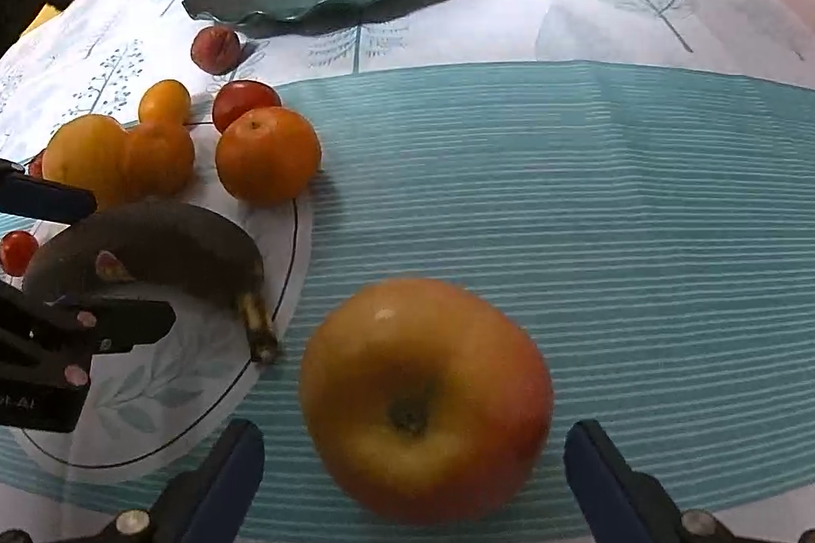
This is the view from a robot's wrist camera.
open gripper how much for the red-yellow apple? 0.062m.
